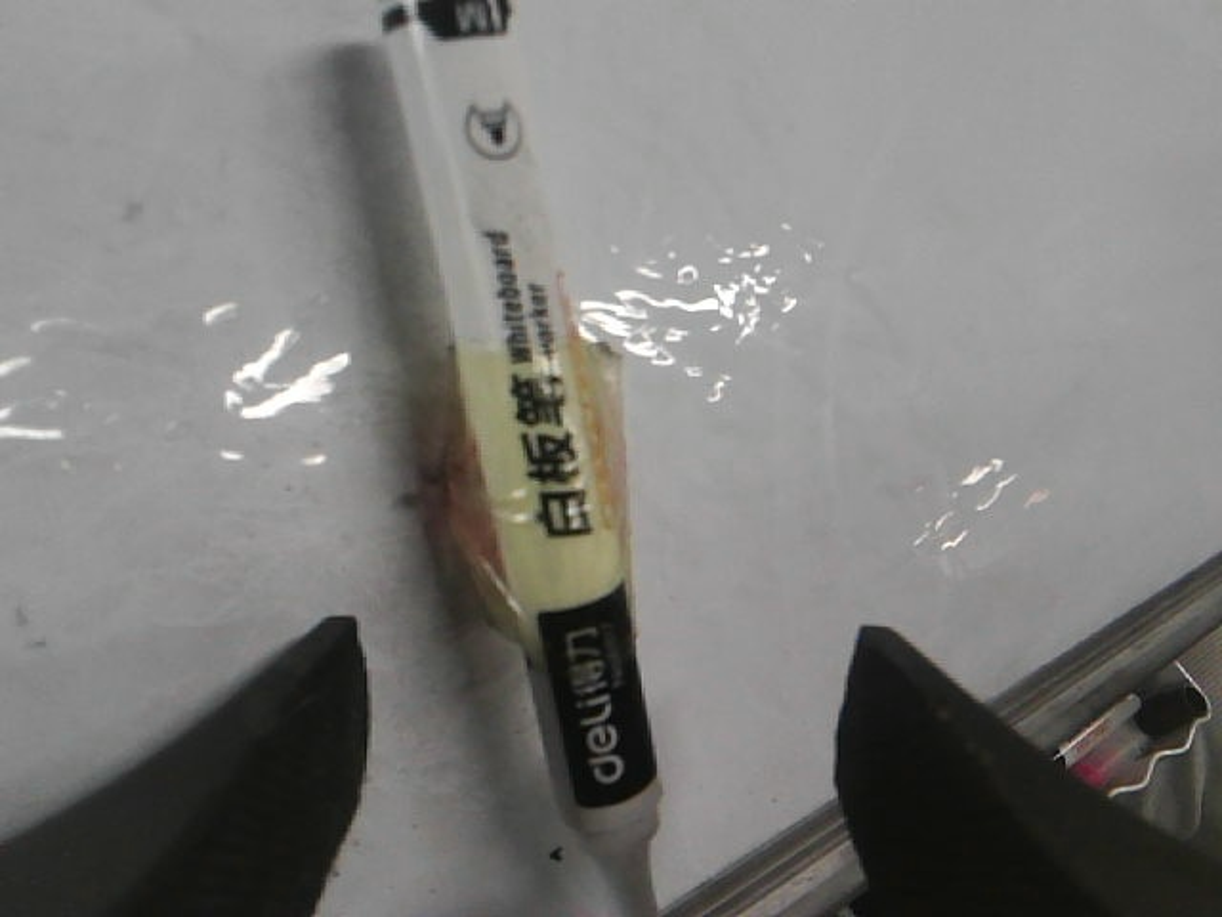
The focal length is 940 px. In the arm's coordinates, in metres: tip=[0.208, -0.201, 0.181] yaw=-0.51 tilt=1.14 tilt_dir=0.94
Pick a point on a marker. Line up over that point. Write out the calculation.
Marker: pixel (537, 421)
Where the gripper would land: (536, 804)
Offset right in the image ≈ -0.016 m
Offset up in the image ≈ 0.020 m
Image right, in the arm's axes = (cos(yaw), sin(yaw)) = (cos(-0.51), sin(-0.51)) = (0.873, -0.488)
Image up, in the arm's axes = (-sin(yaw), cos(yaw)) = (0.488, 0.873)
Move = offset right × image right + offset up × image up = -0.016 × (0.873, -0.488) + 0.020 × (0.488, 0.873) = (-0.004, 0.025) m
New position = tip + move = (0.208, -0.201) + (-0.004, 0.025) = (0.204, -0.176) m
Distance to move = √((-0.004)² + 0.025²) = 0.025 m
Already lined up (within 0.02 m)? 0.025 ≥ 0.02, so no
